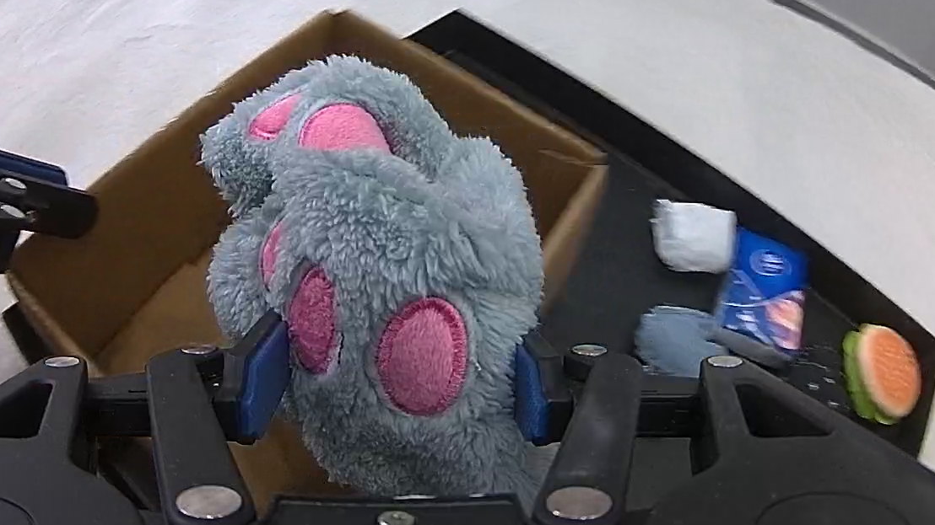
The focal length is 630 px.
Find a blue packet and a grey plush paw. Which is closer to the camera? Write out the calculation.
Blue packet: pixel (761, 287), depth ≈ 30.6 cm
Grey plush paw: pixel (378, 255), depth ≈ 11.6 cm
Depths: 11.6 < 30.6
Closer: grey plush paw
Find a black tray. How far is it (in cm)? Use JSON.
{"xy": [631, 271], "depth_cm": 33.4}
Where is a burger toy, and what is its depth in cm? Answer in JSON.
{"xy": [882, 373], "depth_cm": 26.2}
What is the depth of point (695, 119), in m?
0.433
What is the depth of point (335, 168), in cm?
12.4
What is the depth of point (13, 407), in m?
0.073
